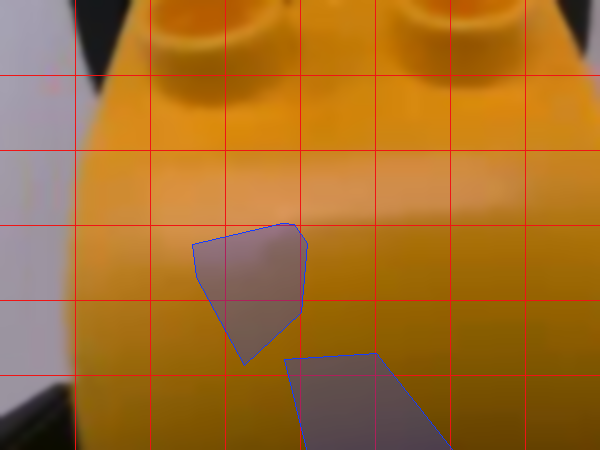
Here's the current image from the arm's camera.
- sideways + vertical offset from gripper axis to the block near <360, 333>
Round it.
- 0 cm left, then 5 cm up.
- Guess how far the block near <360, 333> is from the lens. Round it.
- 4 cm.
